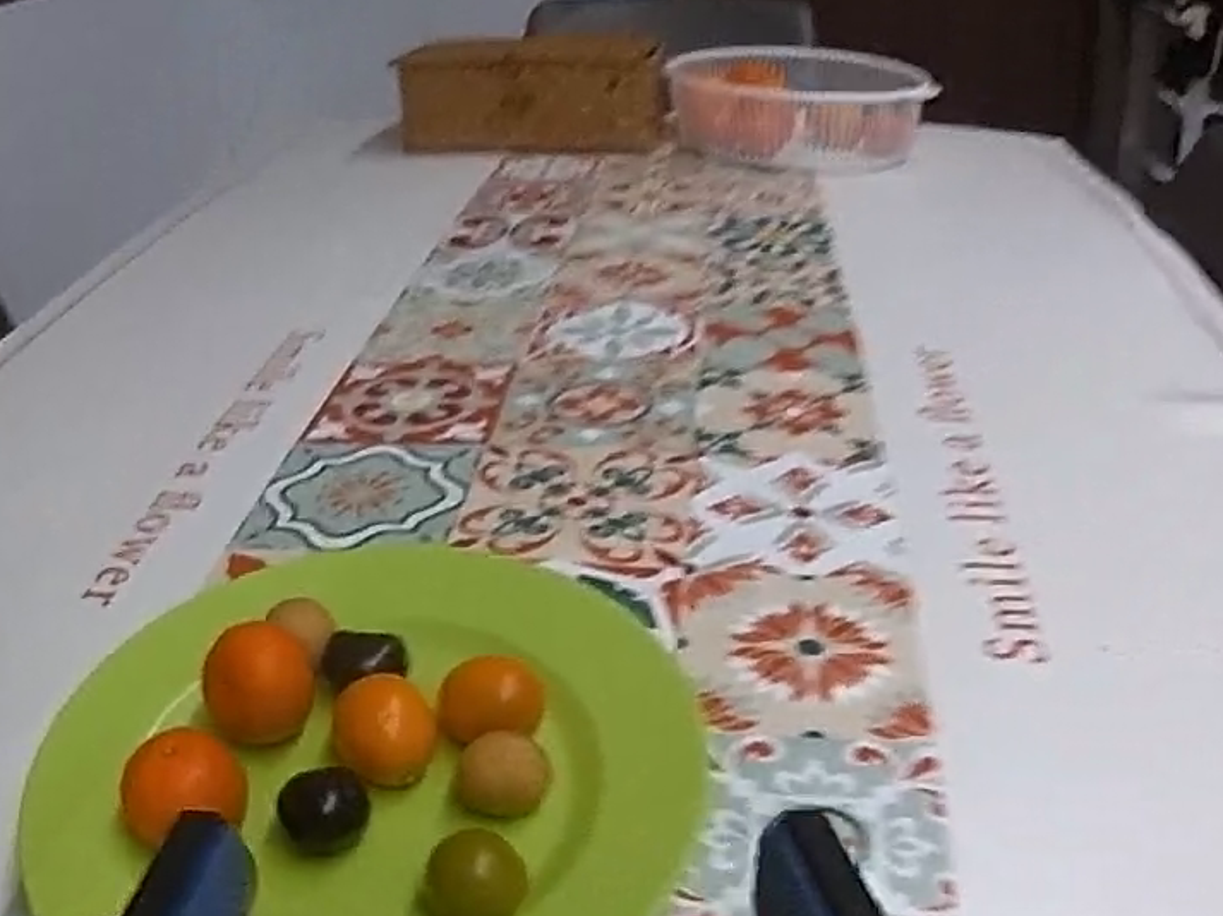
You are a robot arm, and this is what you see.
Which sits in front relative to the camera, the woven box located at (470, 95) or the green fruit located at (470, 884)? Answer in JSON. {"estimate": "green fruit"}
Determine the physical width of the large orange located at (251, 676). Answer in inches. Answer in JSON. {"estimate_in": 1.5}
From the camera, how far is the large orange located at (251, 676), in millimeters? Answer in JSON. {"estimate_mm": 331}
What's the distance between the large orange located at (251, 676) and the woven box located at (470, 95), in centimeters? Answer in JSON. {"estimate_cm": 78.9}
